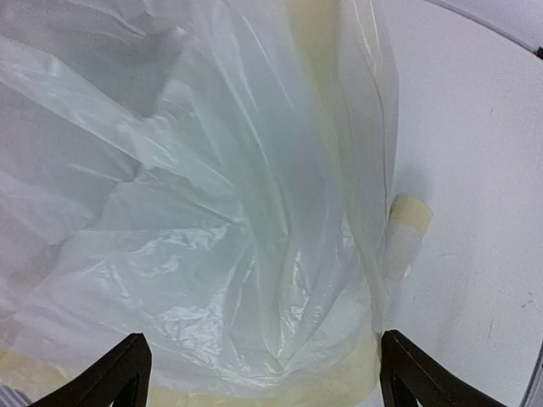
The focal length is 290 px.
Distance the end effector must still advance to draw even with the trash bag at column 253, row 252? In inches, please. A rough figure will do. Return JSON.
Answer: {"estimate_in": 5}
